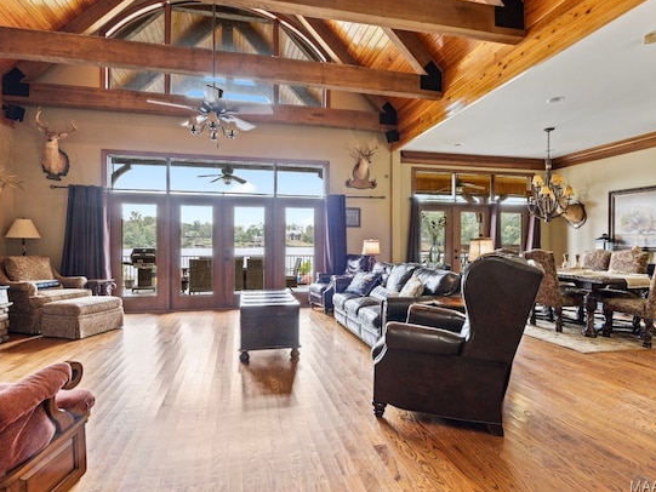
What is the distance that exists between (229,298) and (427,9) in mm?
5488

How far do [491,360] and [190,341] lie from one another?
3517 mm

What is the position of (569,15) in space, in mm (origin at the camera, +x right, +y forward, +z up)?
(2335, 3583, 2240)

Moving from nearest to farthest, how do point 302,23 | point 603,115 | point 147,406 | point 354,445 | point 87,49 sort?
point 354,445, point 147,406, point 87,49, point 603,115, point 302,23

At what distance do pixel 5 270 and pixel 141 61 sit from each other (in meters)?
3.58

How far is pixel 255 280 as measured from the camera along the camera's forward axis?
709 centimetres

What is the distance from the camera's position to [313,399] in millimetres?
2911

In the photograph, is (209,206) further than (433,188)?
No

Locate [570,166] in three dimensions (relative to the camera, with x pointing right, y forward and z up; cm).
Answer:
(536, 821, 176)

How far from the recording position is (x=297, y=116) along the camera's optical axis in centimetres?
694

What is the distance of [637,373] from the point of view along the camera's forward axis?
3565 mm

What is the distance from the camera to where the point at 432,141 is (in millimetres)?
6979

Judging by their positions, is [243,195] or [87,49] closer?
[87,49]

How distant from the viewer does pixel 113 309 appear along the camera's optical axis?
5140 millimetres

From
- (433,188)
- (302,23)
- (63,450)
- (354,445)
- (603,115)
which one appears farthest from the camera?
(433,188)

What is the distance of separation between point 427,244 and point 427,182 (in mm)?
1360

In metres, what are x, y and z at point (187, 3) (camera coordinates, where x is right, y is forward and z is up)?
(-2.45, 6.29, 4.23)

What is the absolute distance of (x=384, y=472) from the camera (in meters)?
2.02

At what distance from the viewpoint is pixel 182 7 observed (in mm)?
6297

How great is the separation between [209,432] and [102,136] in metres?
5.96

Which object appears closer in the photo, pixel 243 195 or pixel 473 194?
pixel 243 195

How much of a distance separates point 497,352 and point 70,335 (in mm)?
4946

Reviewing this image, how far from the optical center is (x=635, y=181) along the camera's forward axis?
6.87m
